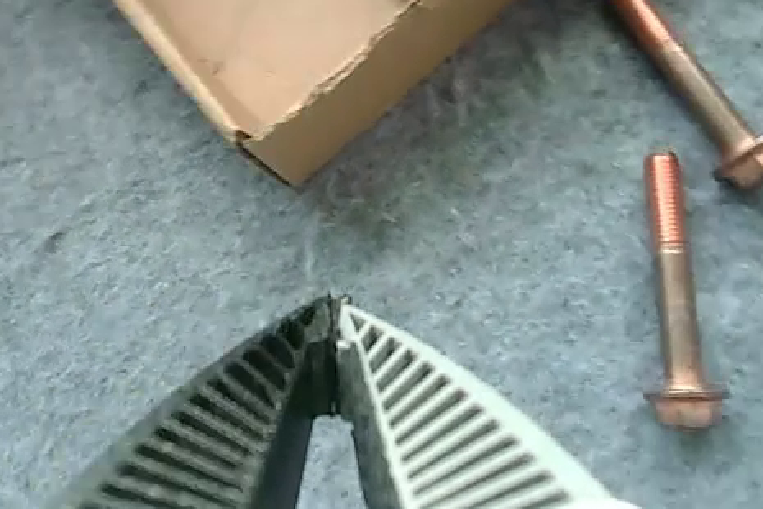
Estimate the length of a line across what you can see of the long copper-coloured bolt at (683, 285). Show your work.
Actual size ≈ 6.9 cm
Edges: (682, 176), (686, 427)
Apparent size = sqrt((686 - 682)^2 + (427 - 176)^2) = 251 px
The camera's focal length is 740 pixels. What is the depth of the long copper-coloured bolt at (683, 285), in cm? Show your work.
Depth = focal length * actual size / apparent size = 740 * 6.9 / 251 = 20.3 cm
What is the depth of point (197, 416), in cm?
9.6
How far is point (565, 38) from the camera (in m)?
0.227
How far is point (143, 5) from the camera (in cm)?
21.2
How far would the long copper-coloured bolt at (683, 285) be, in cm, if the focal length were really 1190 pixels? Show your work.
Depth = focal length * actual size / apparent size = 1190 * 6.9 / 251 = 32.7 cm
